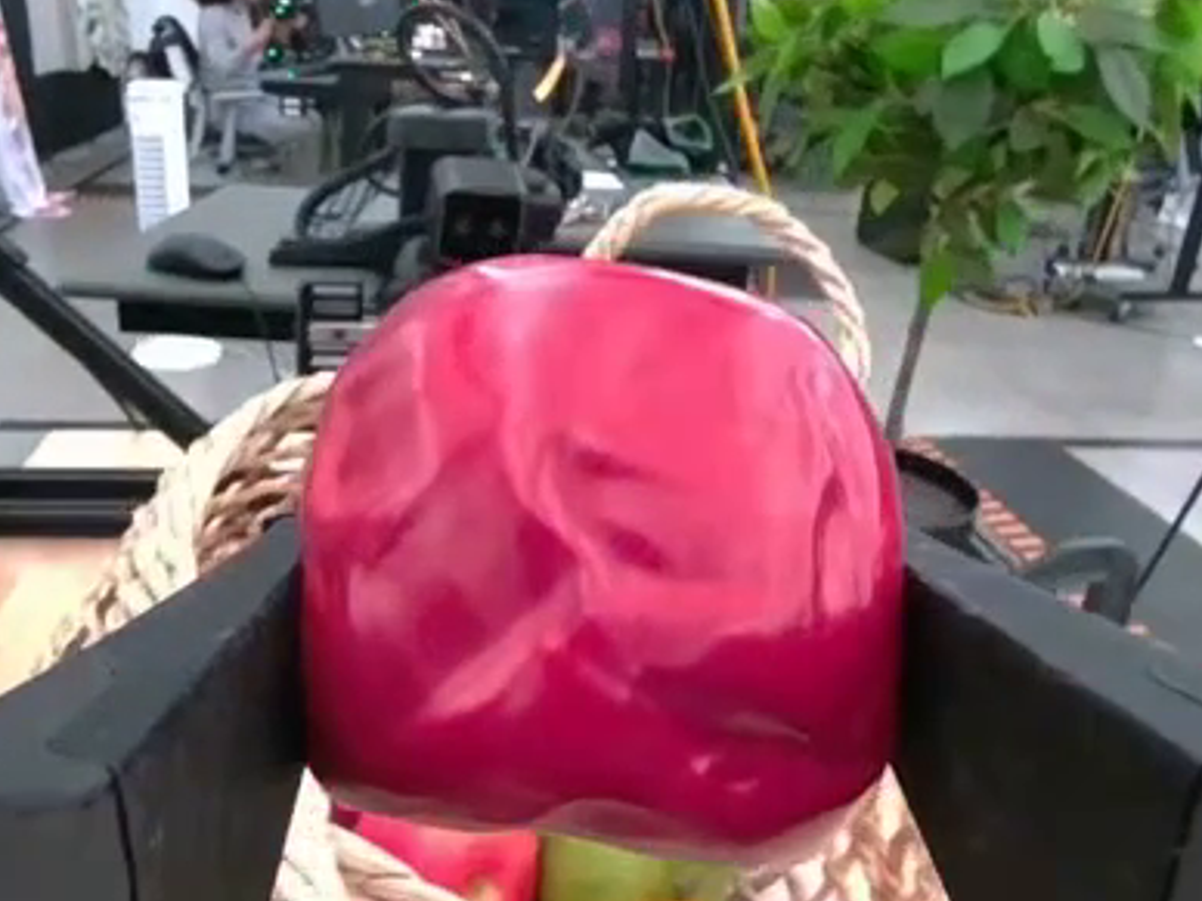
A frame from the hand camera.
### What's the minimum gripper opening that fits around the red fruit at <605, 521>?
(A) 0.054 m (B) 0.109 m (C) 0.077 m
(A) 0.054 m

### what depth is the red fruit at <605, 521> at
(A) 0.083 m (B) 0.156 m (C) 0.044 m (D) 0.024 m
(A) 0.083 m

